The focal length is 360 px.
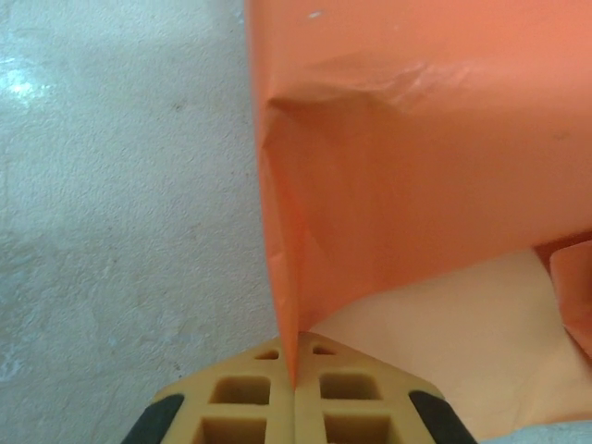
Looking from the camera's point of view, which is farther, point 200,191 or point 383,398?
point 200,191

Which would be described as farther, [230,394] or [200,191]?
[200,191]

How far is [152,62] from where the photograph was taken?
13.5 centimetres

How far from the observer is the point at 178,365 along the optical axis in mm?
106

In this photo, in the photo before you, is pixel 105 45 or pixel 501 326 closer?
pixel 501 326

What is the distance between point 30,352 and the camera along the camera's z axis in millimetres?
105

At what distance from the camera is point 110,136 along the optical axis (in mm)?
126

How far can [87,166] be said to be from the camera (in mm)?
122

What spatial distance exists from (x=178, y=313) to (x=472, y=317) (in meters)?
0.092

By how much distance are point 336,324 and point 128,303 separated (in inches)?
2.54

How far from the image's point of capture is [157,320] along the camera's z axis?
4.31 inches

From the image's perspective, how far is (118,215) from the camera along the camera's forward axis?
118mm

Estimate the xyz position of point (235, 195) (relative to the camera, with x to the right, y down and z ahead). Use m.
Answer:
(-0.019, -0.008, 0.122)

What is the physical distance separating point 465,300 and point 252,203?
76 mm

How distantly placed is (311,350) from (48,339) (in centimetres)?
8.1

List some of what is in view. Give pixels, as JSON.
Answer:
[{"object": "gift box", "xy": [444, 166]}, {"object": "paper", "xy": [416, 166]}]

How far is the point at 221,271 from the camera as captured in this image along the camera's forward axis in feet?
0.376

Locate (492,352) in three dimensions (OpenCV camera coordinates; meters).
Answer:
(0.062, 0.041, 0.111)
